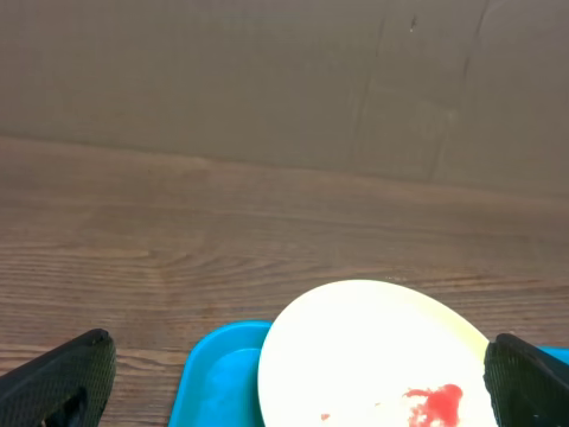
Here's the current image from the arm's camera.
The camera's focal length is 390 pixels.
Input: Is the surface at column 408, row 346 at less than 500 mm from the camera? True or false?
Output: True.
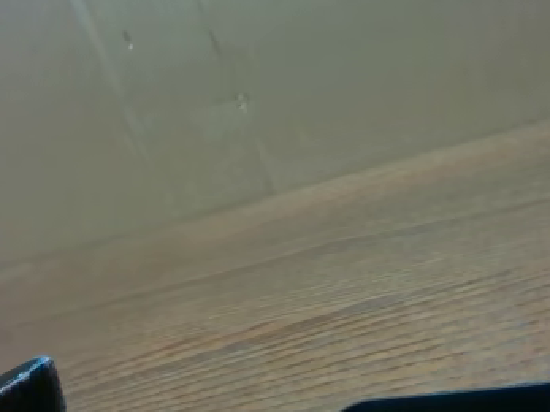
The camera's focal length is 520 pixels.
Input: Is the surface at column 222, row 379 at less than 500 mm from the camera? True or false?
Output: True.
